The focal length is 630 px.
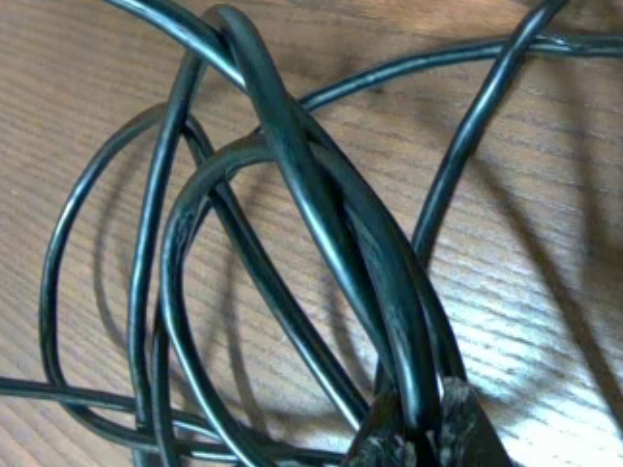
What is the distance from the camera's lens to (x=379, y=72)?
151mm

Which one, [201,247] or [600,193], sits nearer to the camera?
[600,193]

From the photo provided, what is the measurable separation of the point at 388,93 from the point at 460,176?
28 mm

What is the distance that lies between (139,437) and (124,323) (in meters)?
0.04

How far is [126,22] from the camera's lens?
208 mm

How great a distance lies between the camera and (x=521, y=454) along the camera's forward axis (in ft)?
0.43

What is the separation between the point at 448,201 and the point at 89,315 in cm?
13.2

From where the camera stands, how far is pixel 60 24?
228 mm

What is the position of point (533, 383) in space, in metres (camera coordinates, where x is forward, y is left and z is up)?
(0.130, -0.048, -0.032)

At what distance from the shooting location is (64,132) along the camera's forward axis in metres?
0.23

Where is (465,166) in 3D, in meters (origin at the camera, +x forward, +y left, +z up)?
(0.139, -0.035, 0.015)

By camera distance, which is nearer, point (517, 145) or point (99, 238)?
point (517, 145)

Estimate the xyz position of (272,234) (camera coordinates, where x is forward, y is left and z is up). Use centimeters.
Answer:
(17.3, 1.0, 0.0)

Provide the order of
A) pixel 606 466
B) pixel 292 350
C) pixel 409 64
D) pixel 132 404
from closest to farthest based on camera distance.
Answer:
pixel 606 466 < pixel 409 64 < pixel 292 350 < pixel 132 404

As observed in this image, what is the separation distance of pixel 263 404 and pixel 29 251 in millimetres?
113

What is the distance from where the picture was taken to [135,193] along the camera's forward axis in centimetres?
20.5

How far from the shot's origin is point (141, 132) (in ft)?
0.67

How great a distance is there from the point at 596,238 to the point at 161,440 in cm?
11.9

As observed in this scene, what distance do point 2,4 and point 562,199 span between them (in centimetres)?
22.0

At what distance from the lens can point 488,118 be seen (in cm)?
13.5

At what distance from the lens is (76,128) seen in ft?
0.73

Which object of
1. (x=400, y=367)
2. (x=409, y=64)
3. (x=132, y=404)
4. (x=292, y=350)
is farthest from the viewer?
(x=132, y=404)

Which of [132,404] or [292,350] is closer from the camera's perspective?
[292,350]
